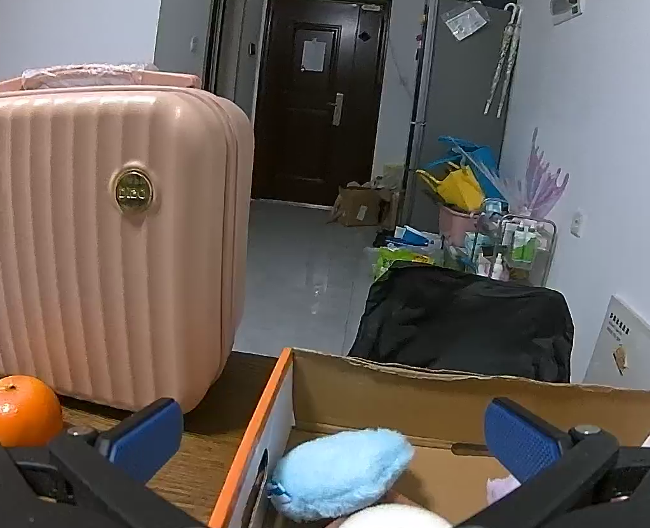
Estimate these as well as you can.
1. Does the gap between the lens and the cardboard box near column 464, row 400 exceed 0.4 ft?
Yes
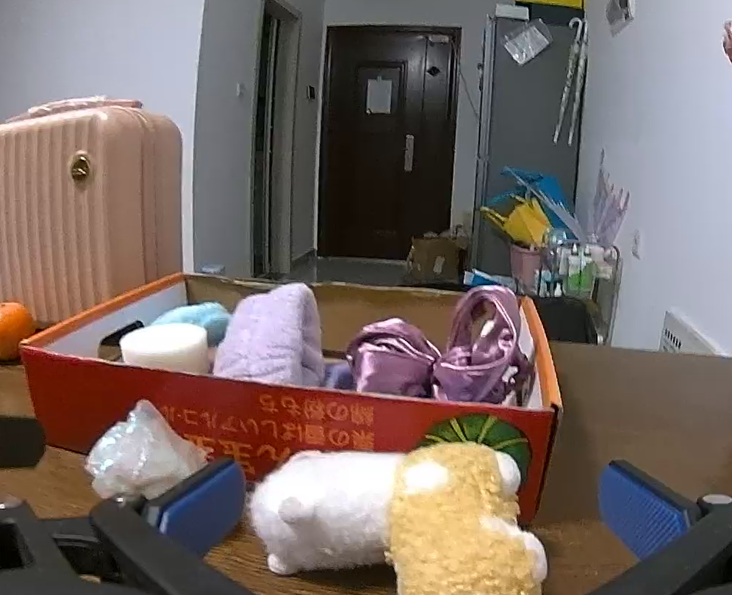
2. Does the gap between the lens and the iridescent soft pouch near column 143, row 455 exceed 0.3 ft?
Yes
